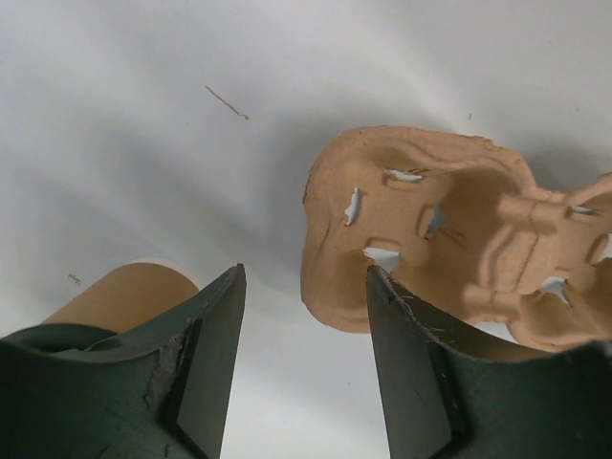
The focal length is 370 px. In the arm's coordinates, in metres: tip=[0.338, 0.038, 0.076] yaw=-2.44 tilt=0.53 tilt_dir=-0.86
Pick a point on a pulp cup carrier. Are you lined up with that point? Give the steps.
Pulp cup carrier: at (448, 229)
Going straight down, the gripper lands at: (305, 252)
Gap right in the picture ≈ 0.077 m
Gap up in the picture ≈ 0.000 m
Picture right, in the arm's axes = (cos(yaw), sin(yaw)) = (cos(-2.44), sin(-2.44)) = (-0.764, -0.645)
Picture up, in the arm's axes = (-sin(yaw), cos(yaw)) = (0.645, -0.764)
Move = gap right * picture right + gap up * picture up = 0.077 * (-0.764, -0.645) + 0.000 * (0.645, -0.764) = (-0.059, -0.050) m
Goal = tip + move = (0.338, 0.038) + (-0.059, -0.050) = (0.279, -0.012) m
Length of the move = sqrt((-0.059)^2 + (-0.050)^2) = 0.077 m
Lined up (within 0.02 m)? 0.077 >= 0.02, so no
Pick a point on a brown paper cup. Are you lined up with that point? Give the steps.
Brown paper cup: at (120, 295)
Going straight down, the gripper lands at: (305, 252)
Gap right in the picture ≈ -0.084 m
Gap up in the picture ≈ -0.016 m
Picture right, in the arm's axes = (cos(yaw), sin(yaw)) = (cos(-2.44), sin(-2.44)) = (-0.764, -0.645)
Picture up, in the arm's axes = (-sin(yaw), cos(yaw)) = (0.645, -0.764)
Move = gap right * picture right + gap up * picture up = -0.084 * (-0.764, -0.645) + (-0.016) * (0.645, -0.764) = (0.054, 0.066) m
Goal = tip + move = (0.338, 0.038) + (0.054, 0.066) = (0.392, 0.104) m
Length of the move = sqrt(0.054^2 + 0.066^2) = 0.085 m
Lined up (within 0.02 m)? 0.085 >= 0.02, so no
